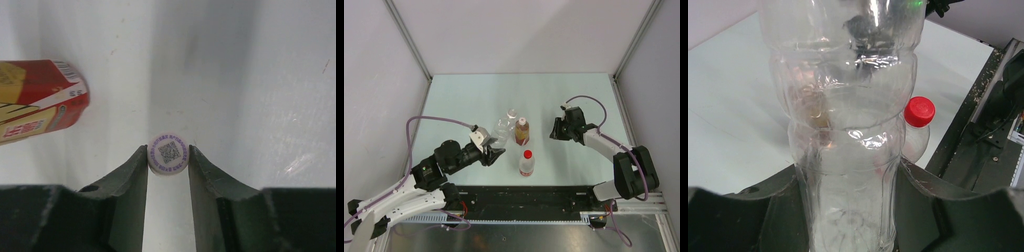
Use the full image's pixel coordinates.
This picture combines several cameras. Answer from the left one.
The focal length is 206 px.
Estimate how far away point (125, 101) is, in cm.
21.1
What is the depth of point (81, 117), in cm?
23.9
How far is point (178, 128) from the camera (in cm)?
19.8
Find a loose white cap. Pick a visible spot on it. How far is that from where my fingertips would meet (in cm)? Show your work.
Where the fingertips would meet: at (168, 150), depth ~ 14.9 cm
Loose white cap: at (168, 154), depth ~ 13.2 cm
Forward = object depth - fingertip depth = 13.2 - 14.9 = -1.7 cm
Right of the fingertips ~ 0.0 cm
Down from the fingertips ~ 0.0 cm
Distance = sqrt(forward**2 + right**2 + down**2) = sqrt((-1.7)**2 + 0.0**2 + 0.0**2) = 1.7 cm
